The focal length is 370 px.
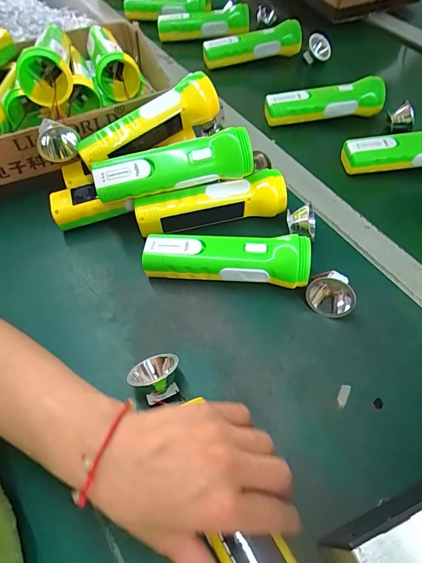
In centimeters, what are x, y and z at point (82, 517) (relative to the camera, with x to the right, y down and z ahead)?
(-10.2, 18.8, 29.5)

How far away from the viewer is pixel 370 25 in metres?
0.855

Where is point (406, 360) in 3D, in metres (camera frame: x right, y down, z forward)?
(0.181, 0.073, 0.343)

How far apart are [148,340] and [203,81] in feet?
0.967

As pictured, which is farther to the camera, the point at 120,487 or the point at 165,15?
the point at 165,15

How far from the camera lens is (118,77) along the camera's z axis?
1.691 ft

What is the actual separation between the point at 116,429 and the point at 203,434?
5.2cm

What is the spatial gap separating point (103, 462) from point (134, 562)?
0.109m

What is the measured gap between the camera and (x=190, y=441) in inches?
8.71

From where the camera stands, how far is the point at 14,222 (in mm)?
443

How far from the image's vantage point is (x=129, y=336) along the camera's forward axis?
1.174 ft

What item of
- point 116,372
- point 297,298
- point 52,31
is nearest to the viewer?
point 116,372

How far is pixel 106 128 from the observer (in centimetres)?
41.0

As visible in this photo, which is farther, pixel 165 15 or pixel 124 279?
pixel 165 15

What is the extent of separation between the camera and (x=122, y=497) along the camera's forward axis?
0.666ft

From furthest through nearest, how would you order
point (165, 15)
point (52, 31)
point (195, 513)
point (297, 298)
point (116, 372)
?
point (165, 15) → point (52, 31) → point (297, 298) → point (116, 372) → point (195, 513)

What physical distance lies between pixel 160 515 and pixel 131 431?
47mm

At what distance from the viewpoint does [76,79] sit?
42.8 centimetres

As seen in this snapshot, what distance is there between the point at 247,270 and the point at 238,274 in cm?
1.1

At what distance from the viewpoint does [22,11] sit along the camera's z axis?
29.49 inches

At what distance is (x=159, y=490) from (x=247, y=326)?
18.6cm

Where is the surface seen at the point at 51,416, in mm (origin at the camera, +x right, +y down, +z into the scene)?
(-95, 81, 220)

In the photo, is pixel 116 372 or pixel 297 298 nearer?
pixel 116 372
